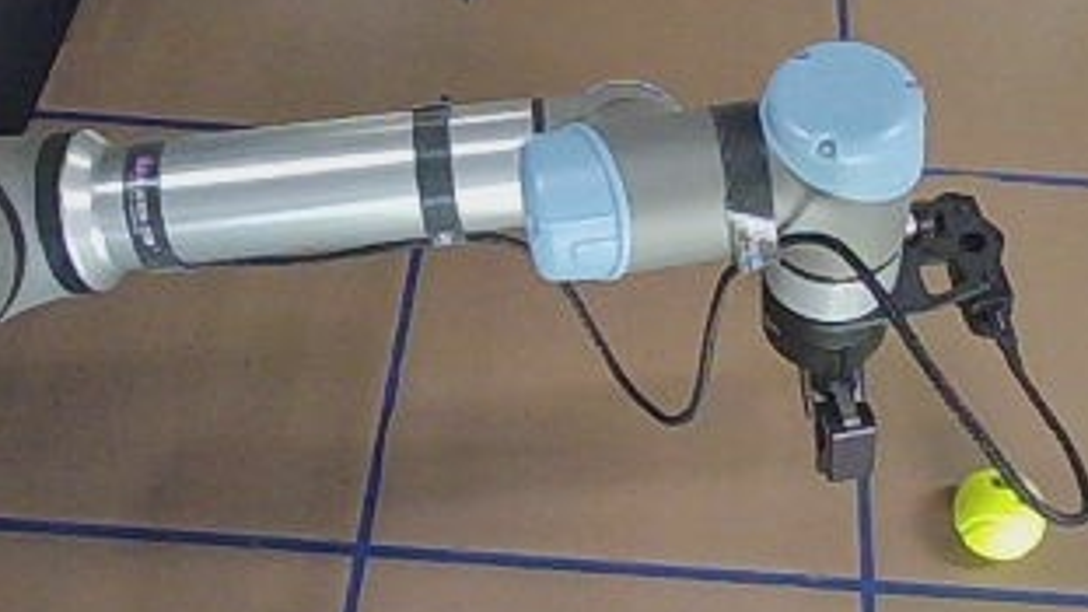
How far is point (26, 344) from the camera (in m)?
1.121
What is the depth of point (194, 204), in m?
0.724
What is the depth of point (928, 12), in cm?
135.3
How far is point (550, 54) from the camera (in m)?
1.314
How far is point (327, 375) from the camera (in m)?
1.110
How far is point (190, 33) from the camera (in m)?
1.332
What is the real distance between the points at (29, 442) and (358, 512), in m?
0.286
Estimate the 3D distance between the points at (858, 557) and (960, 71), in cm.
52.4
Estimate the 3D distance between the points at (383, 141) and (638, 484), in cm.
44.7
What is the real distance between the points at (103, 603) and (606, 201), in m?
0.639
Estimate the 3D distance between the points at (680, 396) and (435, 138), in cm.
45.0
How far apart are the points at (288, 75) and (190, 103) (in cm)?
9.9
